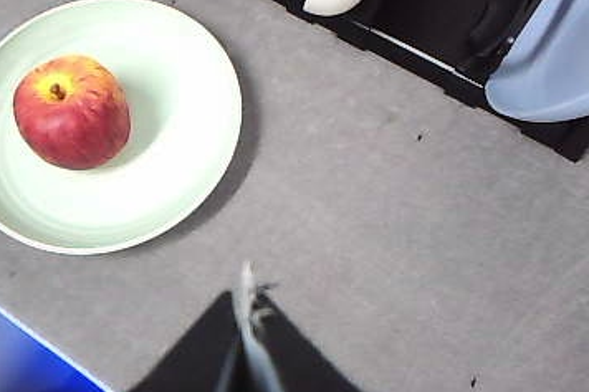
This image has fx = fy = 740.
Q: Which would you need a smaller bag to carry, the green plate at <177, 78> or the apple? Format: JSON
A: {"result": "the apple"}
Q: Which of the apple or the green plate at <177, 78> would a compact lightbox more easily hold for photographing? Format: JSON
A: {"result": "the apple"}
